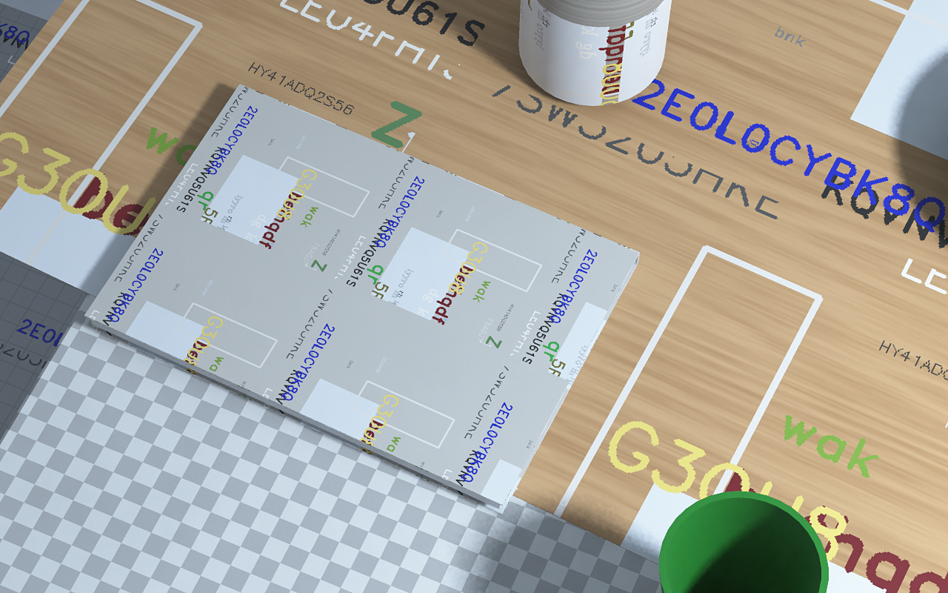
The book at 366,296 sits 111.3 cm from the camera.
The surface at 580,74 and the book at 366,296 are 15.3 cm apart.
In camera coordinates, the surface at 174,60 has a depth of 119.3 cm.
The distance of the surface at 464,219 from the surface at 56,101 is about 21.5 cm.
